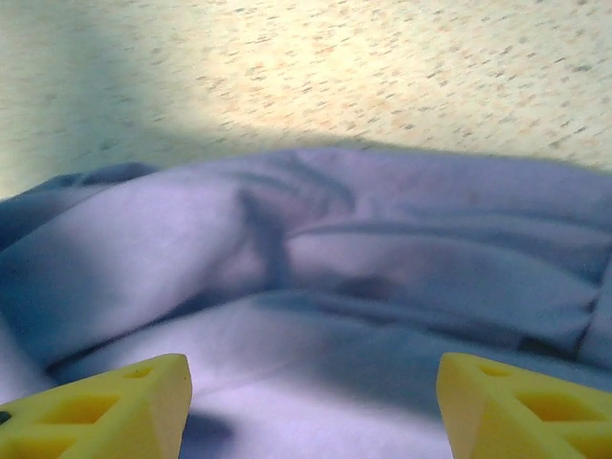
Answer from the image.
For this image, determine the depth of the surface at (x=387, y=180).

185 mm

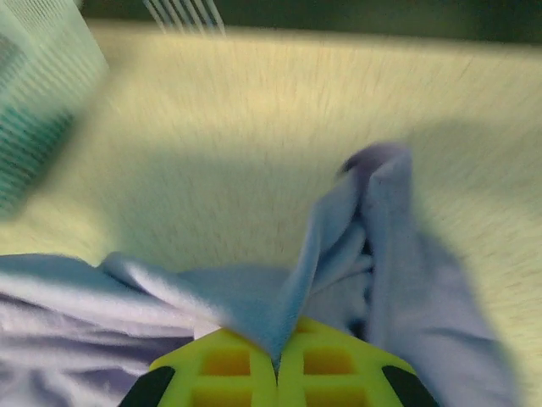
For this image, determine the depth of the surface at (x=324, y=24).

364 mm

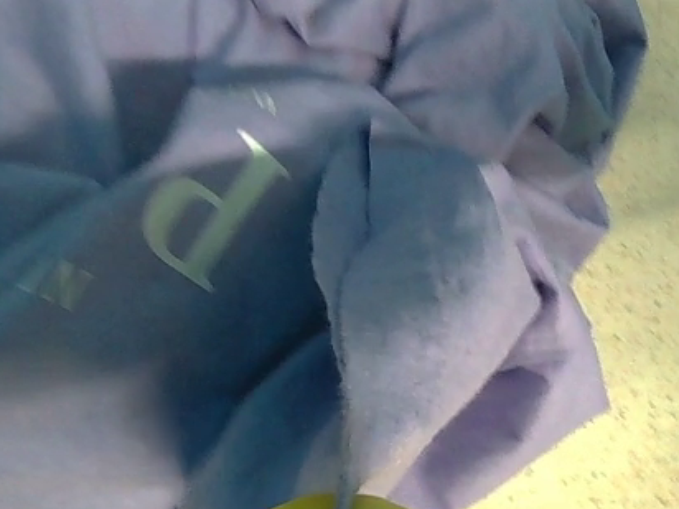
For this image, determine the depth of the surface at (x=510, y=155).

280 mm

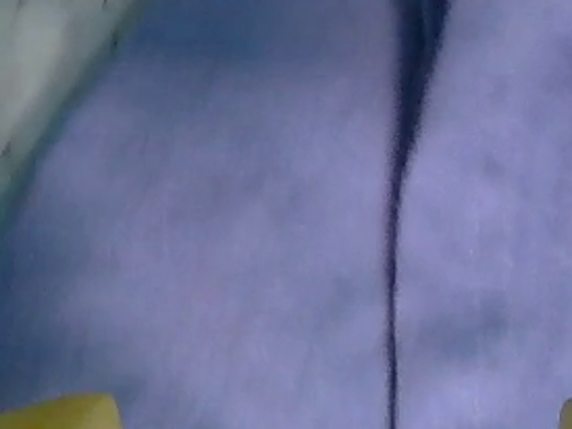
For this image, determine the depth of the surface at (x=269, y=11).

121 mm

